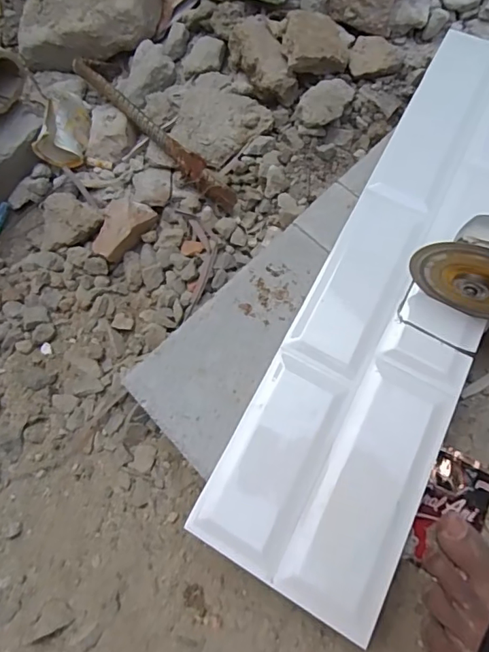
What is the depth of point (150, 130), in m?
0.593
